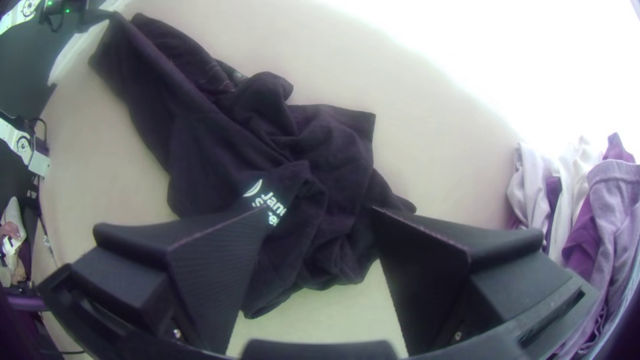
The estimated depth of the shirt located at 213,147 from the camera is 0.207 m.
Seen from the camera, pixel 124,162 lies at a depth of 0.238 m.
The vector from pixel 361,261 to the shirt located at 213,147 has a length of 0.180 m.
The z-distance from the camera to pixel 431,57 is 0.308 m.
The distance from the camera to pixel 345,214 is 0.199 m.
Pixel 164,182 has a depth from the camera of 0.233 m.
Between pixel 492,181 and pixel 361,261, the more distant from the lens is pixel 492,181.
